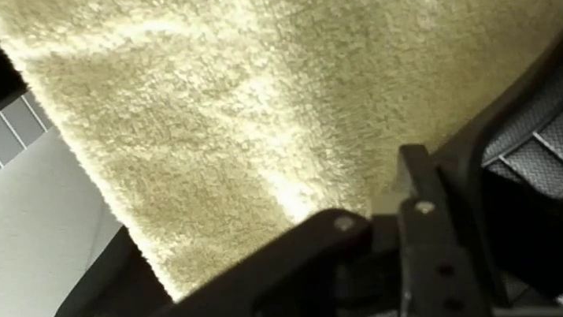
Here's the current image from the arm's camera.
Prompt: Need depth of the point at [319, 250] from the camera.
A: 0.210 m
B: 0.112 m
Response: B

Prompt: What's the depth to the point at [303, 58]?
A: 0.139 m
B: 0.214 m
C: 0.091 m
D: 0.059 m
Response: B

Prompt: Work out how far the point at [183, 131] is from the point at [438, 214].
A: 0.655 m
B: 0.305 m
C: 1.407 m
D: 0.142 m
Response: D

